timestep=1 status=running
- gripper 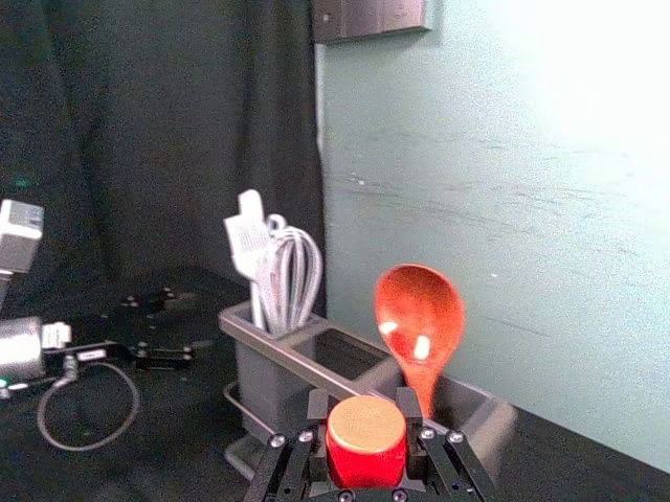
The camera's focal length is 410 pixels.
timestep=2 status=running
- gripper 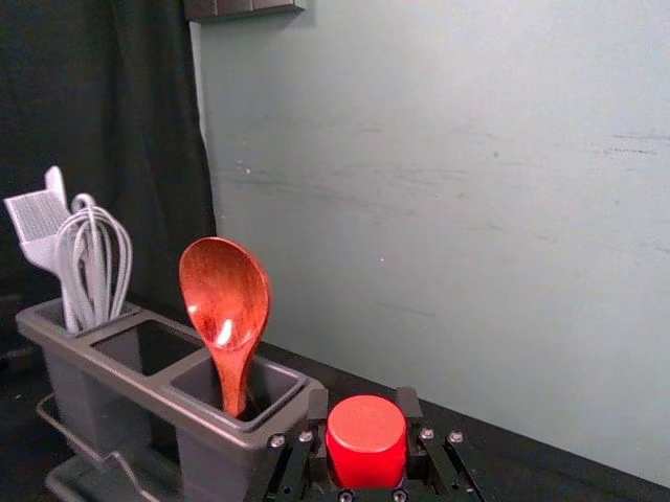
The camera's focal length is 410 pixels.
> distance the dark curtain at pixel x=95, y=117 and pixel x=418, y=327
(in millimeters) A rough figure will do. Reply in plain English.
Best guess: 734 millimeters.
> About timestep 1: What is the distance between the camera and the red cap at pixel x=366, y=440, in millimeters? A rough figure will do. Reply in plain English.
About 121 millimeters.
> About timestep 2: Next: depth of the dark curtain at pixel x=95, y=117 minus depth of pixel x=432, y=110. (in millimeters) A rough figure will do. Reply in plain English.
Roughly 112 millimeters.
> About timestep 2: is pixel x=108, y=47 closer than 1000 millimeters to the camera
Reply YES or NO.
YES
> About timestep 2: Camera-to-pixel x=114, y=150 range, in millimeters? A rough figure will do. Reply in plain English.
Somewhere near 824 millimeters.
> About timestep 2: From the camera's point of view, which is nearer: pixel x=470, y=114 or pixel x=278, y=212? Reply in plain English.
Closer: pixel x=470, y=114
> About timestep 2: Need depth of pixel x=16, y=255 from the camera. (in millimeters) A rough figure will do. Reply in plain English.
That's 757 millimeters.
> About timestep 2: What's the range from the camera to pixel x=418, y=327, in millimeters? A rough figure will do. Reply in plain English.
Around 789 millimeters.
